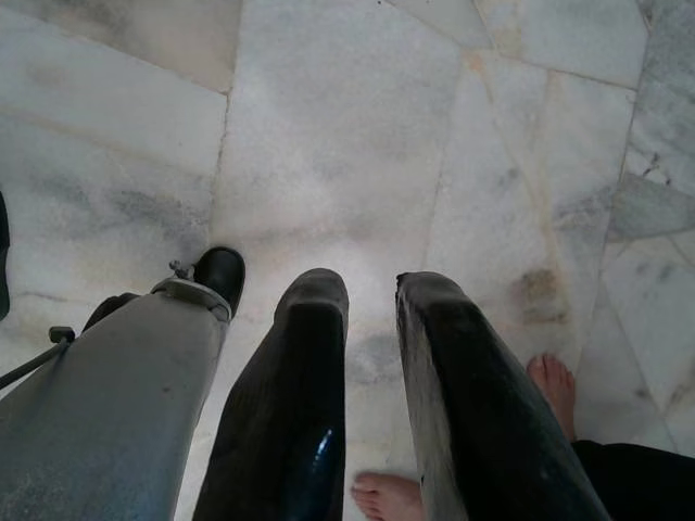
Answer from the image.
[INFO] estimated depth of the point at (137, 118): 586 millimetres
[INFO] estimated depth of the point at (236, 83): 601 millimetres
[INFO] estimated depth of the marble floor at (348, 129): 633 millimetres
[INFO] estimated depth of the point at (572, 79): 684 millimetres
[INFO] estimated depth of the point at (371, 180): 649 millimetres
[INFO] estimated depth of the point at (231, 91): 602 millimetres
